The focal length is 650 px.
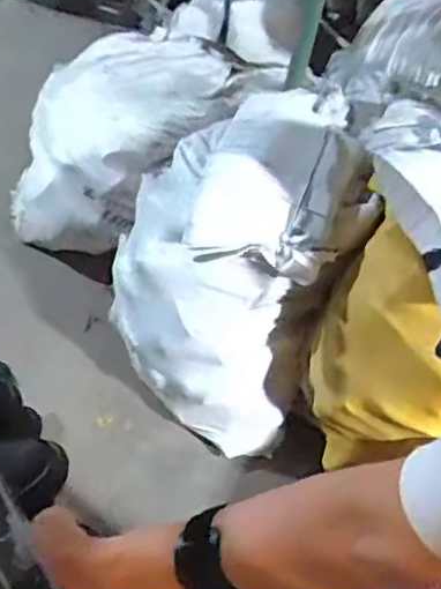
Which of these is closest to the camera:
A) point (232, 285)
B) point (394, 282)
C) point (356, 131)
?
point (394, 282)

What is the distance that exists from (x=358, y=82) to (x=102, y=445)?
1026mm

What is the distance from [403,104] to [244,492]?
0.89 m

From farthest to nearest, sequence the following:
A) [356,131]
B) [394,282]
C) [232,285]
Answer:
[356,131] → [232,285] → [394,282]

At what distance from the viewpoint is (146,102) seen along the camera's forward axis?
1573mm

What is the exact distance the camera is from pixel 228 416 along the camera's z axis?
1361mm

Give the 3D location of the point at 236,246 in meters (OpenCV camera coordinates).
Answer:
(0.026, -0.082, 1.132)

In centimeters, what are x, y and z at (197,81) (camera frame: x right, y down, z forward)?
(-5.5, -50.3, 156.6)

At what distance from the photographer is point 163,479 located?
133.5 centimetres

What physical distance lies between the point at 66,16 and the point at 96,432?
163.0 cm

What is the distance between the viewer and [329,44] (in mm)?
1697

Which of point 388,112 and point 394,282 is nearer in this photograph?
point 394,282

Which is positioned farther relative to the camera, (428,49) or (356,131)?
(356,131)

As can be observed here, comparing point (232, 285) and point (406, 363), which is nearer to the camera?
point (406, 363)

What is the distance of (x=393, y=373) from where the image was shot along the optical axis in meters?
1.10

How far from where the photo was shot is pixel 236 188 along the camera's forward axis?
1.20 metres

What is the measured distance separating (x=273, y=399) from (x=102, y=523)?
0.45 metres

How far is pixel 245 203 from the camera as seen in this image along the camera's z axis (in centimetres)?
117.3

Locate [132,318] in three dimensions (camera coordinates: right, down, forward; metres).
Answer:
(-0.179, 0.049, 1.304)

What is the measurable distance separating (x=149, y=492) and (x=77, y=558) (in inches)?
33.60

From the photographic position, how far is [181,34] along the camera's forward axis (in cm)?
165.6

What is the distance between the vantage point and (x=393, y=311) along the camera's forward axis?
3.554 ft

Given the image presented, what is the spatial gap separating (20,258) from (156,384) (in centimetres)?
54.0
